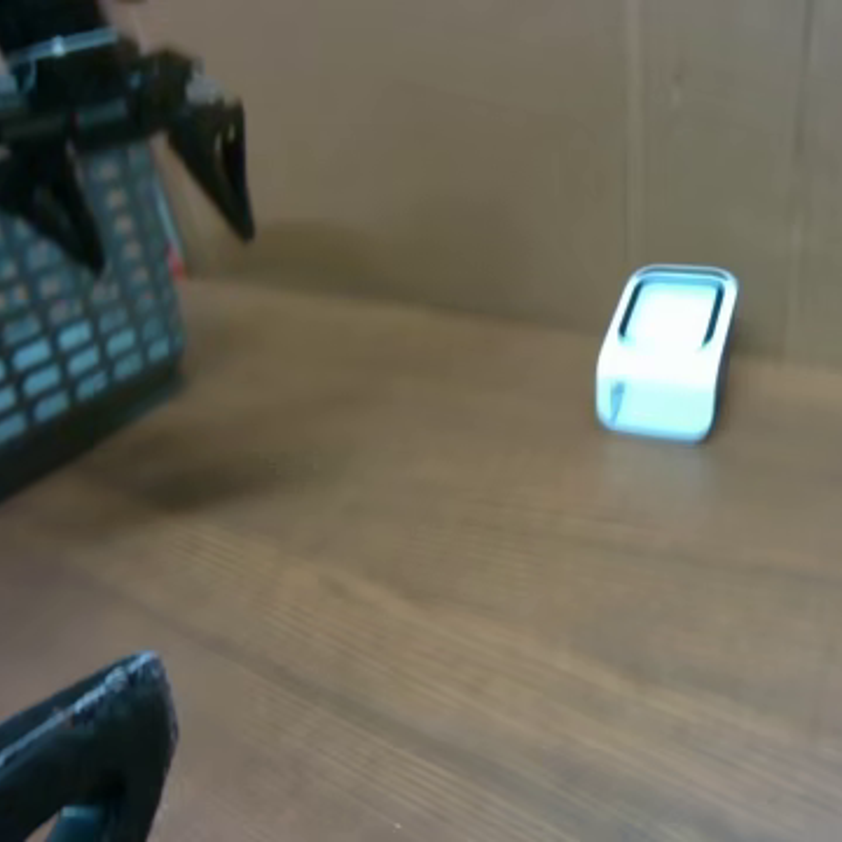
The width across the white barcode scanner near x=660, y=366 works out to nine centimetres.
